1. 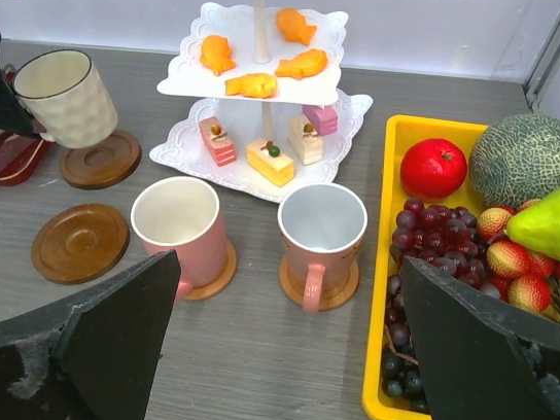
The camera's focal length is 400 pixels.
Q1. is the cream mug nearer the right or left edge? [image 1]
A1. left

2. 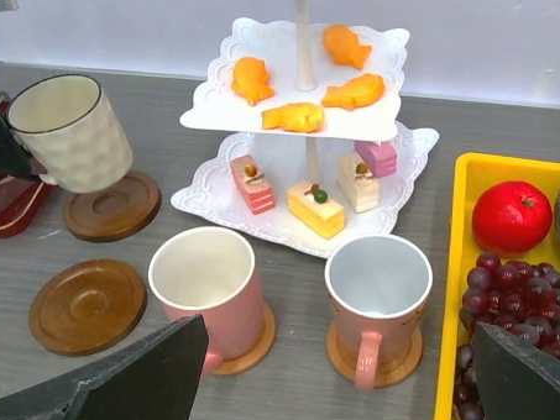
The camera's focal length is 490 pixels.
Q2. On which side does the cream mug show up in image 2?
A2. left

